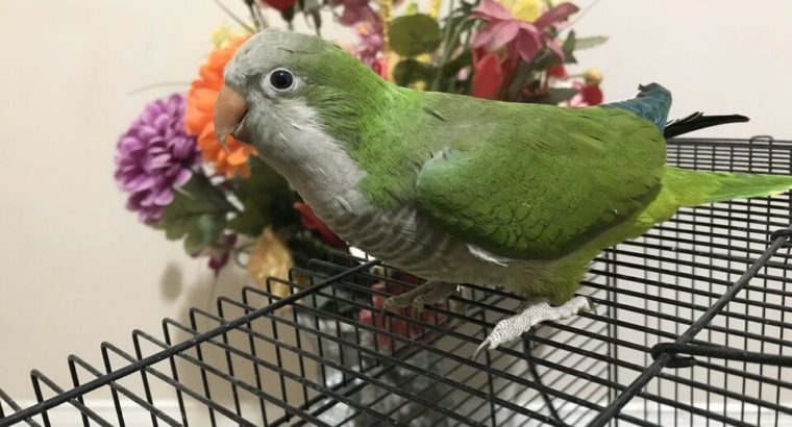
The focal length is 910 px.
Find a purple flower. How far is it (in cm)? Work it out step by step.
Position in the image: (155, 157)
Edges: (140, 219), (172, 95)
Apparent size = √((172 - 140)² + (219 - 95)²) = 128 px
True size ≈ 8.3 cm
Distance from the camera = focal length · true size / apparent size = 910 · 8.3 / 128 = 59.0 cm
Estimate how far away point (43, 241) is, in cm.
77.3
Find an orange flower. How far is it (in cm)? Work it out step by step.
Position in the image: (206, 114)
Edges: (209, 54), (221, 173)
Apparent size = √((221 - 209)² + (173 - 54)²) = 120 px
True size ≈ 7.2 cm
Distance from the camera = focal length · true size / apparent size = 910 · 7.2 / 120 = 54.6 cm
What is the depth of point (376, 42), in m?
0.580
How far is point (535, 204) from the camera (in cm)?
40.0
